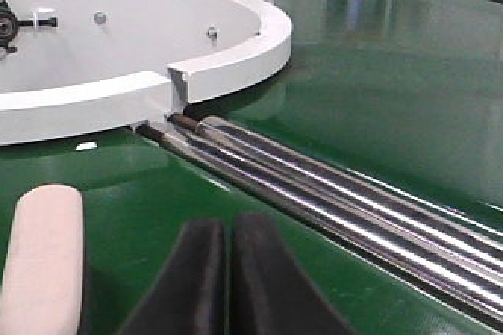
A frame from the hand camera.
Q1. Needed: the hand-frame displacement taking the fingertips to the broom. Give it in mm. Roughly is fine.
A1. Left by 81 mm / down by 137 mm / forward by 181 mm

